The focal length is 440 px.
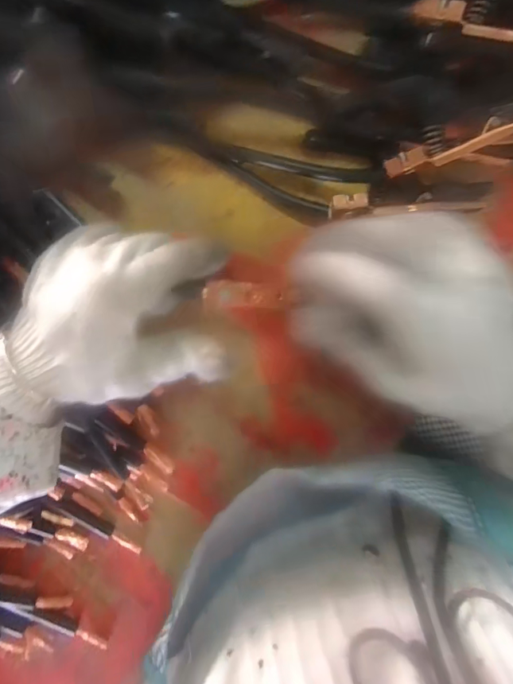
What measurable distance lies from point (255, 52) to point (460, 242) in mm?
171

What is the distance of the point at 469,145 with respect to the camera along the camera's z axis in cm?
24.2

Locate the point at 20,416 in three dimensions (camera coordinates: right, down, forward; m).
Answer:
(-0.125, 0.037, 0.230)

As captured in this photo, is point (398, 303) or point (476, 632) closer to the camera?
point (398, 303)

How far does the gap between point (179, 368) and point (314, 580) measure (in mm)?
139

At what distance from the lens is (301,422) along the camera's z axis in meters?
0.33

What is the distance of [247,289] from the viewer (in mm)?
263

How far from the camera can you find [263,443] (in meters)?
0.33

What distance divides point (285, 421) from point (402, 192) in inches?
6.87

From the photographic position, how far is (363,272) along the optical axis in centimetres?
21.1

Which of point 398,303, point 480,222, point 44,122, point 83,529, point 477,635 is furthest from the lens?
point 83,529

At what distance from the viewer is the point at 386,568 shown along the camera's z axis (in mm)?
269

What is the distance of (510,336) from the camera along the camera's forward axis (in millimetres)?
242

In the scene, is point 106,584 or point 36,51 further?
point 106,584

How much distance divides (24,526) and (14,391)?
0.436ft

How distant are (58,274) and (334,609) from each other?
22.5cm

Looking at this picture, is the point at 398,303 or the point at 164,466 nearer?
the point at 398,303

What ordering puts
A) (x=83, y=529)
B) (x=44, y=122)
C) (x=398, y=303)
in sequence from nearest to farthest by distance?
(x=398, y=303) → (x=44, y=122) → (x=83, y=529)

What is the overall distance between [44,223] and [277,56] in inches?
7.21

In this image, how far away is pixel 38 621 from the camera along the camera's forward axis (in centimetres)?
34.4

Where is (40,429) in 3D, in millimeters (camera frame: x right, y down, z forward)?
(-118, 45, 240)

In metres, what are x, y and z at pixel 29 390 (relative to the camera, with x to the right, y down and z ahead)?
(-0.120, 0.024, 0.228)

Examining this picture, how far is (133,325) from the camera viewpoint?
23.0cm
